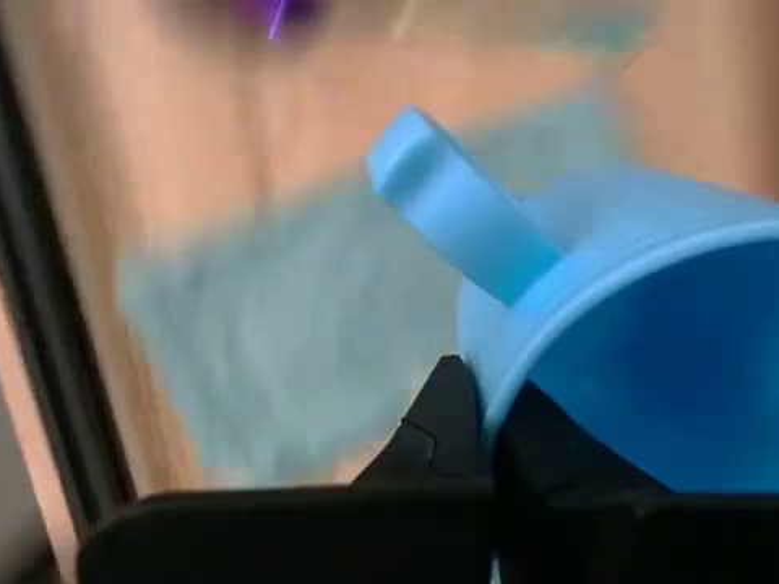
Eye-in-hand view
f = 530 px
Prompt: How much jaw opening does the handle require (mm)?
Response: 14mm.

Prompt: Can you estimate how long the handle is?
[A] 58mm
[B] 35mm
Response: [B] 35mm

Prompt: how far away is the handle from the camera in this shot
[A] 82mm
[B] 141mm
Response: [A] 82mm

